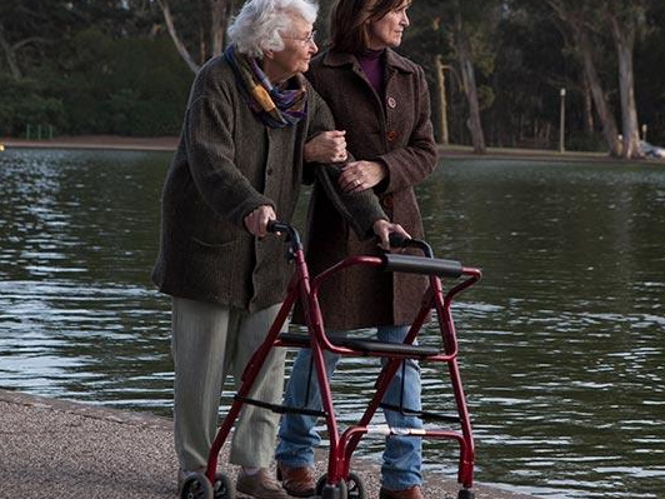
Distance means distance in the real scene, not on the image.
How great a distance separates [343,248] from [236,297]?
17.2 inches

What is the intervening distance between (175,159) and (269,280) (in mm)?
524

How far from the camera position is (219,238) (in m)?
5.97

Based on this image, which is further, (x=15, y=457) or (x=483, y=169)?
(x=483, y=169)

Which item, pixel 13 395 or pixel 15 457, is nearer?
pixel 15 457

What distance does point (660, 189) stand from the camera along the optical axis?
45315mm

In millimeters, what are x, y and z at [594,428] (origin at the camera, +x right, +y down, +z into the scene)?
(1436, 980, 9629)

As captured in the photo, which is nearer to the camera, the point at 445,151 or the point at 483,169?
the point at 483,169

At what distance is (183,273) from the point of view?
598 centimetres

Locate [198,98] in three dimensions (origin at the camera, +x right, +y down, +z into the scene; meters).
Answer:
(-0.45, -0.50, 5.86)

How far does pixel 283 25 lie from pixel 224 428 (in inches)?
53.2

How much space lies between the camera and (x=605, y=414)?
397 inches

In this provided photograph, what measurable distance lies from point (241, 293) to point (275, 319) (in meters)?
0.20

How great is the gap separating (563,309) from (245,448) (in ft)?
32.1

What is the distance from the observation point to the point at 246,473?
20.1 feet

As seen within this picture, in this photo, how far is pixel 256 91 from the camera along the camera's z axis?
5848 mm

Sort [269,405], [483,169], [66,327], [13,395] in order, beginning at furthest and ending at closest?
[483,169] → [66,327] → [13,395] → [269,405]

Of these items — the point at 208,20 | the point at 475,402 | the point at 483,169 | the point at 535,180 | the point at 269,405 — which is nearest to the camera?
the point at 269,405

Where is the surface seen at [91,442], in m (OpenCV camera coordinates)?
(-0.96, 0.77, 7.04)

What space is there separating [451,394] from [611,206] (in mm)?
24643

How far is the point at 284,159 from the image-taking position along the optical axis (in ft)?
19.9

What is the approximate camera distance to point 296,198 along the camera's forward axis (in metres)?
6.32

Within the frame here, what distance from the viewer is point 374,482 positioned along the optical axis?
660 cm
